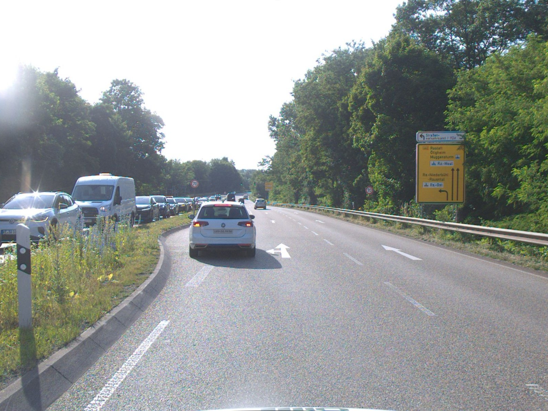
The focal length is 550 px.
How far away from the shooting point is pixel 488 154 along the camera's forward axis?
27.7 m

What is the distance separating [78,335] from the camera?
18.0ft

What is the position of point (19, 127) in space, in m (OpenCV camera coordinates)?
(-19.32, -5.61, 42.00)

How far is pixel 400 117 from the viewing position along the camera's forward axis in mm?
42434

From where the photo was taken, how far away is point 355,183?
49.0m

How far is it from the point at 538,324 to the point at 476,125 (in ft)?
86.7

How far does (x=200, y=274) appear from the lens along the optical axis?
37.2 feet

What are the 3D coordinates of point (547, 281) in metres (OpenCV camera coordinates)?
(5.45, 1.44, 11.02)

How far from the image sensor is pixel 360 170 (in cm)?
5648

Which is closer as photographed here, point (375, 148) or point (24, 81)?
point (375, 148)

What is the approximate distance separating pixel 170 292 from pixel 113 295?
133 cm

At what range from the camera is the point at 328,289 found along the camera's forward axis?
378 inches

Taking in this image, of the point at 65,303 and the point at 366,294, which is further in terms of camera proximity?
the point at 366,294

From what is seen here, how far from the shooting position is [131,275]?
9459mm

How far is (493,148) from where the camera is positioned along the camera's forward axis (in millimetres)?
27135

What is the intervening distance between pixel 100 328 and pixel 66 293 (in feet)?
6.13

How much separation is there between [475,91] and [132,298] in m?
30.1

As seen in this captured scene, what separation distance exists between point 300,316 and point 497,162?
74.5 ft

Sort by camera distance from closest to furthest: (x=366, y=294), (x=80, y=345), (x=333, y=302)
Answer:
(x=80, y=345) → (x=333, y=302) → (x=366, y=294)

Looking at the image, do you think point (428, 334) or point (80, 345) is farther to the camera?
point (428, 334)

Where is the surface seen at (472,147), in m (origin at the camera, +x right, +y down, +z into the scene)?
(11.41, -3.17, 31.77)

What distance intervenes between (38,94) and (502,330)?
1872 inches

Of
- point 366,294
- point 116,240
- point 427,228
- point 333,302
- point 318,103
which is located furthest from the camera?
point 318,103
